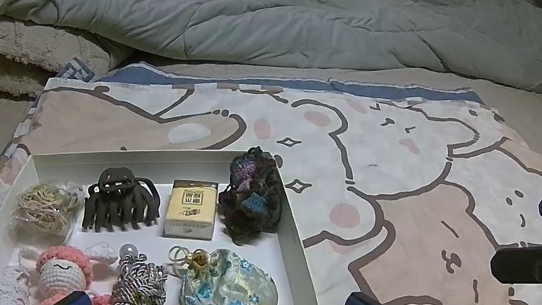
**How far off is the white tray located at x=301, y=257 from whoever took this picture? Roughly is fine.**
About 360 mm

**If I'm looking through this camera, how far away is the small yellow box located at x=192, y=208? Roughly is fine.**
About 420 mm

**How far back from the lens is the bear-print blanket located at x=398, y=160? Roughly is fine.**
About 558 mm

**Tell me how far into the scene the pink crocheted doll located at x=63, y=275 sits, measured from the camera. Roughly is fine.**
About 316 mm

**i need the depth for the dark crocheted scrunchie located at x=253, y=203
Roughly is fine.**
About 406 mm

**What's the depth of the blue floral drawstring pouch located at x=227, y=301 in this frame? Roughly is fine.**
About 328 mm

